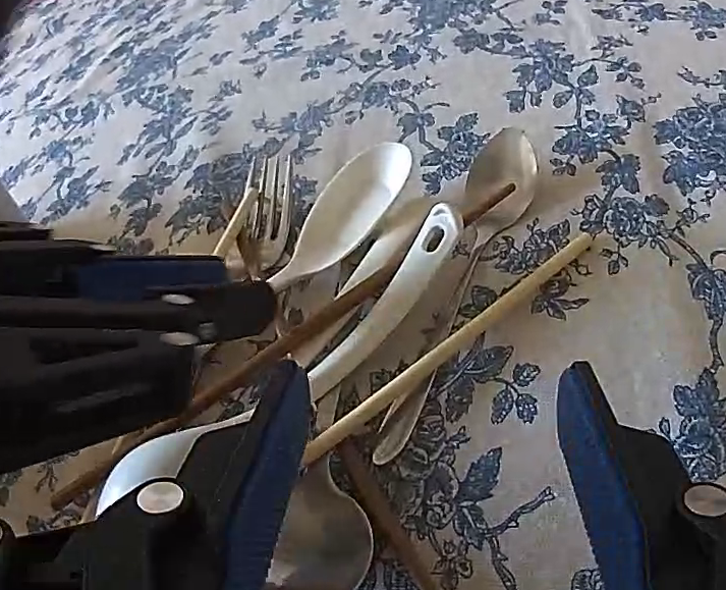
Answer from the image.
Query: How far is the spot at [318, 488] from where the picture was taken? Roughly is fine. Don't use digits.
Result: Nineteen centimetres.
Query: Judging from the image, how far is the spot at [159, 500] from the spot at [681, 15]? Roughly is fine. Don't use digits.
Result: Thirty-six centimetres.
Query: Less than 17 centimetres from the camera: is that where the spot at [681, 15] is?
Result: No.
